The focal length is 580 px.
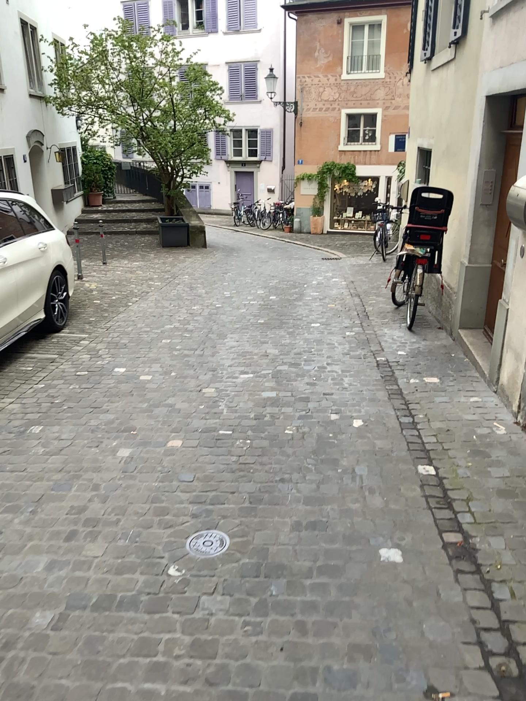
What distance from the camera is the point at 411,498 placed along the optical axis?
2799 mm

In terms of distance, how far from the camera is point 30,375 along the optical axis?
185 inches

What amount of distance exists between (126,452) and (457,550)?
73.7 inches

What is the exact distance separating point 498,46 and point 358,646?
13.9 ft

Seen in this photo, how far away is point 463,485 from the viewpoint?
292 cm

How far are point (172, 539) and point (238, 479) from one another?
1.91 ft

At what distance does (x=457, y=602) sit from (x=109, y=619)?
1.25 meters

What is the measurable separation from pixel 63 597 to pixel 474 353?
12.2ft

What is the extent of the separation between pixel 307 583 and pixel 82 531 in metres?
1.05

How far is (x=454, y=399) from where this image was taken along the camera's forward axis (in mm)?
3971

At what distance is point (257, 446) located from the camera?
11.1 feet

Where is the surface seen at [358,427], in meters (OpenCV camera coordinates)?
(0.60, 0.52, 3.60)

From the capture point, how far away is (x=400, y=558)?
2.36m

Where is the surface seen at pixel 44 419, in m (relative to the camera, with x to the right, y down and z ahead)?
(-1.45, 0.51, 3.87)

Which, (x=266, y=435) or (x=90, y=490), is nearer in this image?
(x=90, y=490)

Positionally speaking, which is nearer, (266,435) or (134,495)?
(134,495)

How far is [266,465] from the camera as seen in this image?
316cm

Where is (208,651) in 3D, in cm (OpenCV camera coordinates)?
(-18, 102, 191)

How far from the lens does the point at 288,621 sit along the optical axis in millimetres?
2035

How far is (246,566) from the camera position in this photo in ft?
7.66
